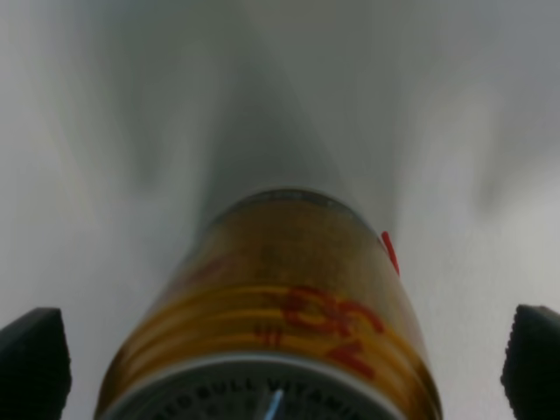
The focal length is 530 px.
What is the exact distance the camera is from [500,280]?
15.9 cm

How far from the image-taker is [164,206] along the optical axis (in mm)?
161

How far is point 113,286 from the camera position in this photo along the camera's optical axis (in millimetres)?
169

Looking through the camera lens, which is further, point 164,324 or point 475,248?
point 475,248

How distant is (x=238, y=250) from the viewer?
3.88 inches

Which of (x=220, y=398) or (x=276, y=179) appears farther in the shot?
(x=276, y=179)

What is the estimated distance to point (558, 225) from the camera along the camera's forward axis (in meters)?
0.153

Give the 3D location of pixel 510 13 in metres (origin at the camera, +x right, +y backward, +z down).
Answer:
(0.060, -0.138, -0.052)

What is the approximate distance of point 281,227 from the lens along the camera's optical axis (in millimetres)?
110

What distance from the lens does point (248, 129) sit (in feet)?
0.499

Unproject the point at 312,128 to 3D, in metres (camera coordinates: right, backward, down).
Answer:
(0.010, -0.150, -0.024)

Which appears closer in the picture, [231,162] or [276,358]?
[276,358]

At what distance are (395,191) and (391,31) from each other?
0.044 metres

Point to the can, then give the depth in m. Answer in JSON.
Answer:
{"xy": [289, 298], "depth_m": 0.080}

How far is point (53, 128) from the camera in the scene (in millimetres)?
156

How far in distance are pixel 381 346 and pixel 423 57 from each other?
91mm

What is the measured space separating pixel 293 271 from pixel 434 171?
7.9 centimetres

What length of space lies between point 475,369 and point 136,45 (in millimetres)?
141
